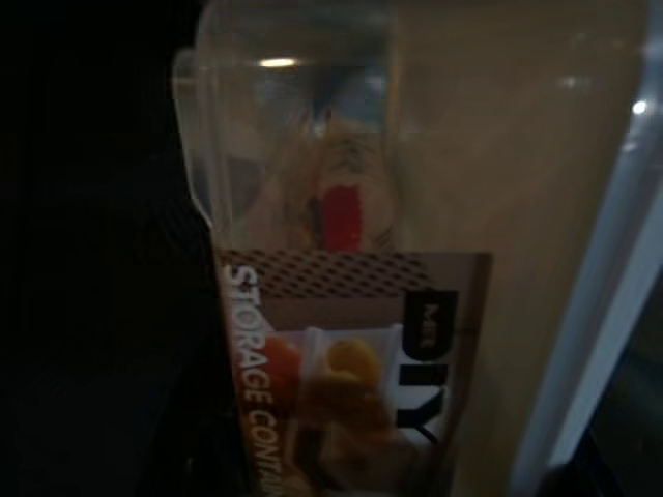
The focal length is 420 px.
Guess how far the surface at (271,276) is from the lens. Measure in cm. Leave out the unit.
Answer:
6.1
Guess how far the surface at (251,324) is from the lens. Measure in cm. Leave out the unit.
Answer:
6.2
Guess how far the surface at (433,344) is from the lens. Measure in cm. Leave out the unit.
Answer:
6.3
